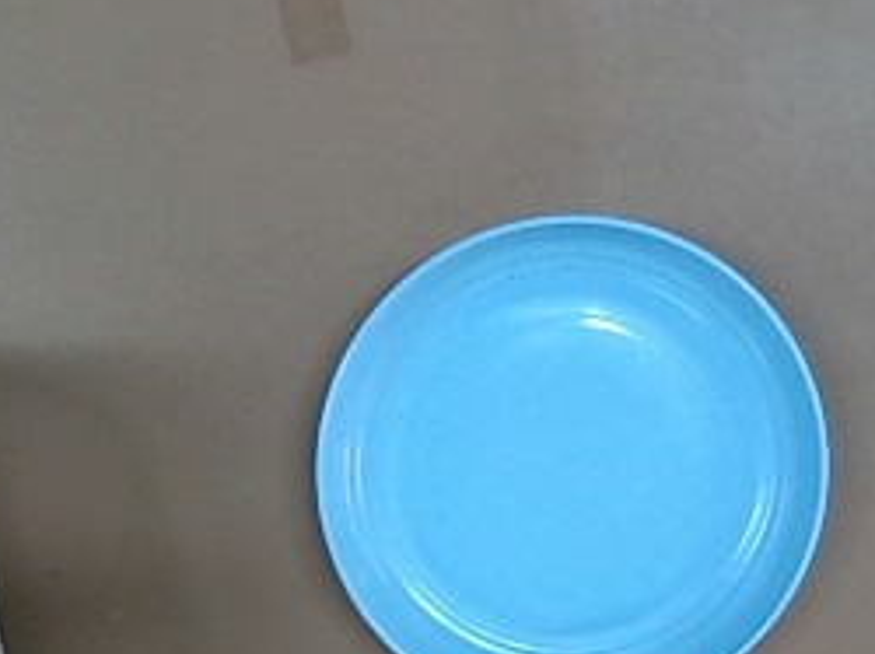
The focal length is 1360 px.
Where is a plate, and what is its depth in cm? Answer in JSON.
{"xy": [572, 431], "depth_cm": 54.1}
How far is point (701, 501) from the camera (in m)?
0.544
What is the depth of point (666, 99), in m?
0.529
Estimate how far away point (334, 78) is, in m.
0.527
